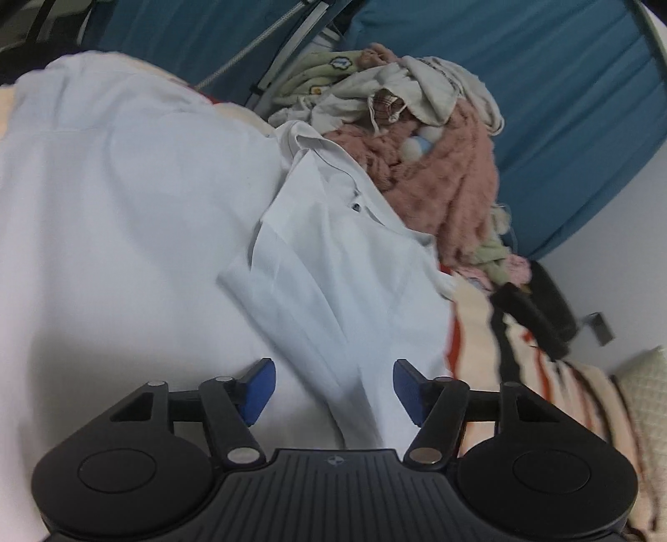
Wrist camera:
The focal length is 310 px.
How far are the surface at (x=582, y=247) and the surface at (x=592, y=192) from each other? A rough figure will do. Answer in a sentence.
The distance separating the surface at (x=582, y=247) and the surface at (x=592, y=192) is roughly 36 centimetres.
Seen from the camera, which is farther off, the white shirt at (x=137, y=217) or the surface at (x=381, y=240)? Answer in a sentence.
Of the white shirt at (x=137, y=217) and the surface at (x=381, y=240), the one farther from the camera is the surface at (x=381, y=240).
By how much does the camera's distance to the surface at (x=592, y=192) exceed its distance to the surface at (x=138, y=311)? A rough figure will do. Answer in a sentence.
The difference in camera distance, the surface at (x=592, y=192) minus the surface at (x=138, y=311), is 119 centimetres.
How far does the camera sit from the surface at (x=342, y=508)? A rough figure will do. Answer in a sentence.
The picture puts the surface at (x=342, y=508) at a depth of 5 centimetres.
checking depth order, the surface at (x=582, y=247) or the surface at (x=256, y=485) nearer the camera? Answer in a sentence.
Of the surface at (x=256, y=485) and the surface at (x=582, y=247), the one nearer the lens is the surface at (x=256, y=485).
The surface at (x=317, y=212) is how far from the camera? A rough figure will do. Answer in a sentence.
The estimated depth of the surface at (x=317, y=212) from the camera is 27 centimetres.
